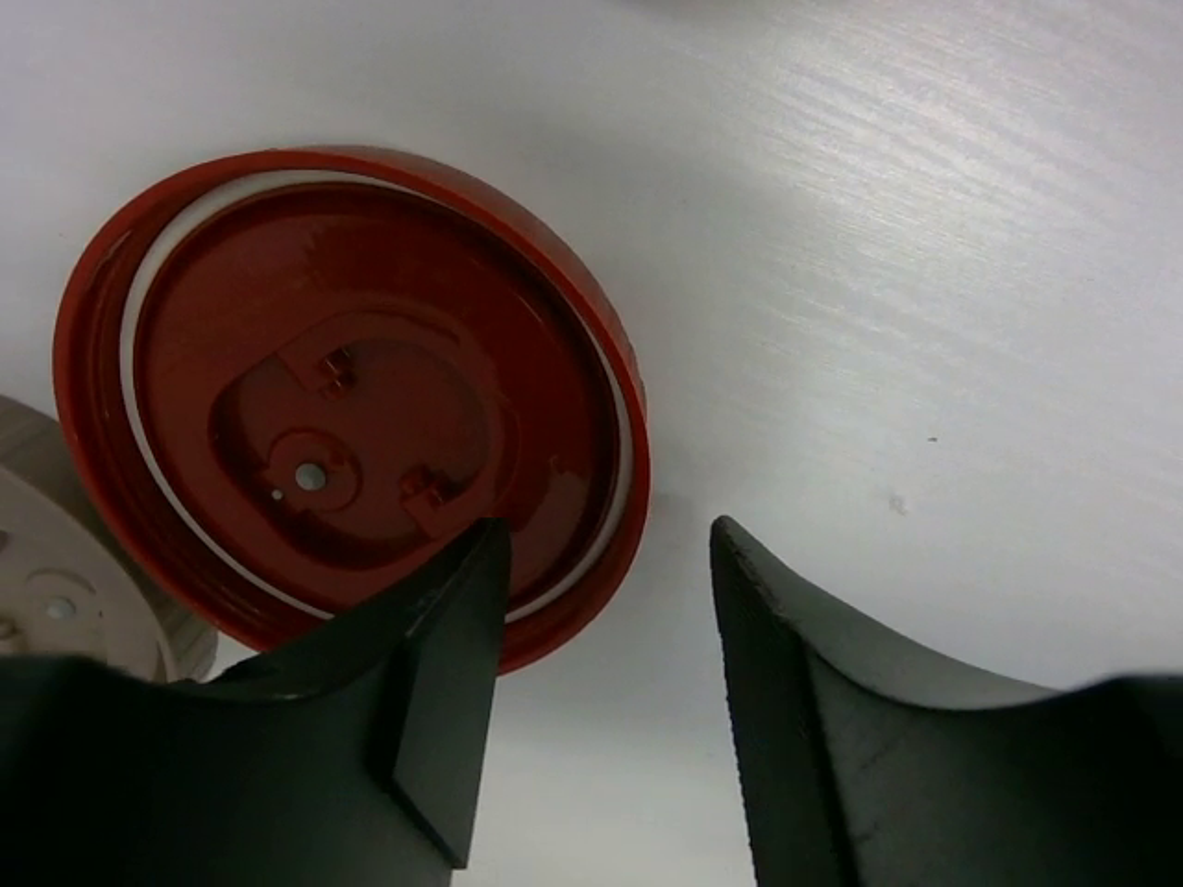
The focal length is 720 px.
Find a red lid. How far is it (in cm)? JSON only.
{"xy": [329, 355], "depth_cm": 14.2}
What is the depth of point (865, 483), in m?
0.151
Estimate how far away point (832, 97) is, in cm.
11.8
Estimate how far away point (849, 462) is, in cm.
14.9
